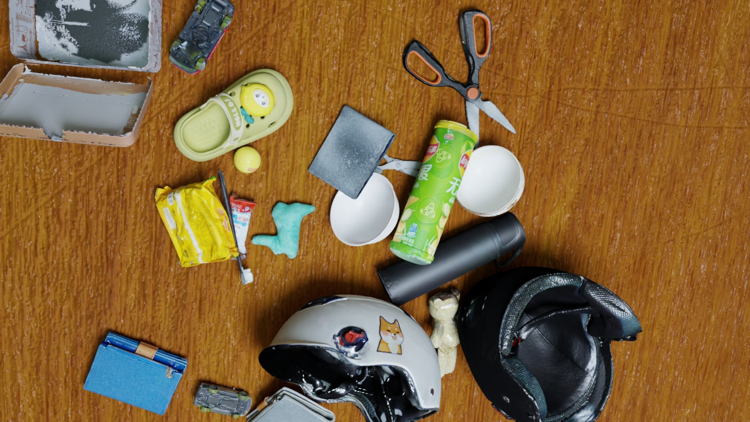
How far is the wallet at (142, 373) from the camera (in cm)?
84.8
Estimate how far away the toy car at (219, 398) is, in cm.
87.9
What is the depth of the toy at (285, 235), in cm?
84.9
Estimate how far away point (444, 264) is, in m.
0.849
